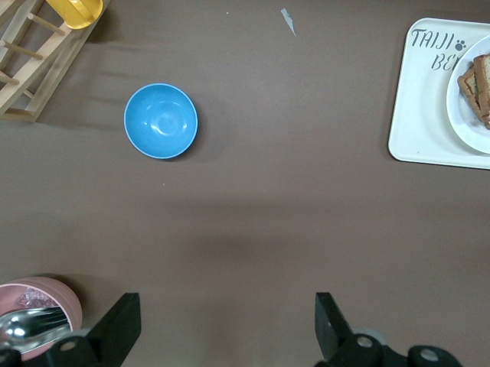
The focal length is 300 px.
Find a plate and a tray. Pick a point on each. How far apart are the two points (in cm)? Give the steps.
Plate: pixel (463, 118), depth: about 57.4 cm
Tray: pixel (421, 115), depth: about 57.5 cm
Offset in the image plane: about 8.2 cm
Depth offset = 57.5 - 57.4 = 0.1 cm
Distance = sqrt(offset in the image plane^2 + depth offset^2) = sqrt(8.2^2 + 0.1^2) = 8.2 cm
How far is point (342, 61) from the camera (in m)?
0.563
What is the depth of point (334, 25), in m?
0.552
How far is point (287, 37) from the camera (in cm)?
55.7
